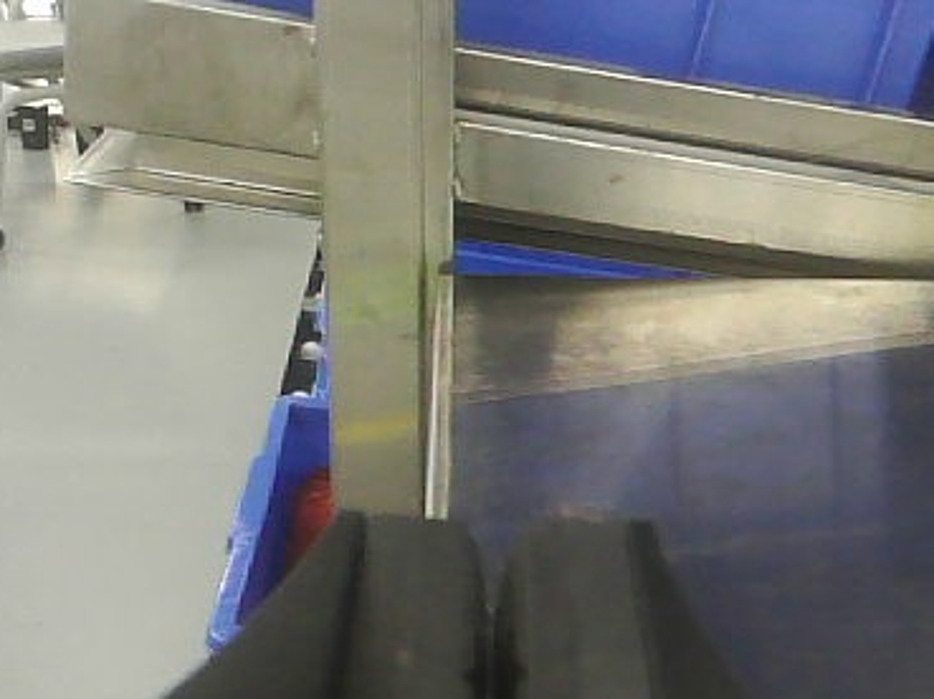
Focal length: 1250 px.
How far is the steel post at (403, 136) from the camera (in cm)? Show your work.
Real size ≈ 6.2 cm
Opposite edges: (322, 136), (454, 136)
Size in pixels = 454 − 322 = 132 px
Depth = focal length × real size / size in pixels = 1250 × 6.2 / 132 = 58.7 cm
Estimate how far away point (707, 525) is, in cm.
39.4
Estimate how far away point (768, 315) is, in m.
0.57
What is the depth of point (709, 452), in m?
0.45
